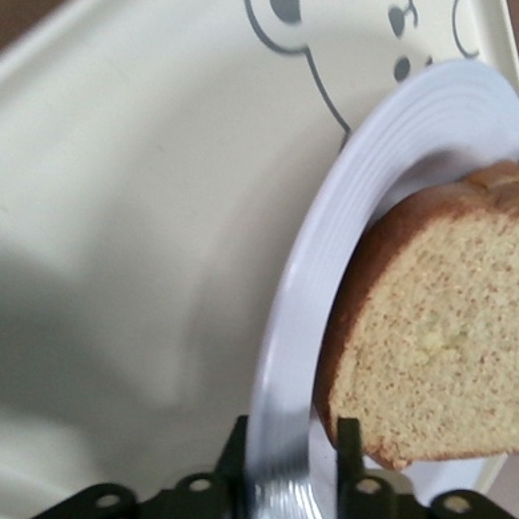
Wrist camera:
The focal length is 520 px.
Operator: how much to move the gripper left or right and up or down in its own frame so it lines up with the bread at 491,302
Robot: 66 mm right, 50 mm up
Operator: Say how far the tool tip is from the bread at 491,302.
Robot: ~84 mm
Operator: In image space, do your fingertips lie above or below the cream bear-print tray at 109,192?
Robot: Below
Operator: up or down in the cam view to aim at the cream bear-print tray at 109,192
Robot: Up
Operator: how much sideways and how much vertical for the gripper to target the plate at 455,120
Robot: 53 mm right, 112 mm up
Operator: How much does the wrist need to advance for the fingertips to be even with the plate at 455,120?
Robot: ~21 mm
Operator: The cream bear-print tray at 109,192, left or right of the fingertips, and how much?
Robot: 52 mm left
